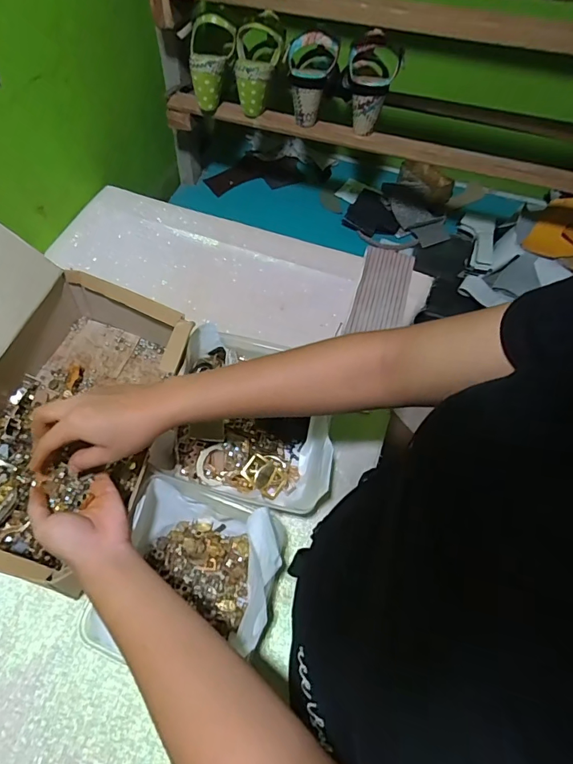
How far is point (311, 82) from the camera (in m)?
0.699
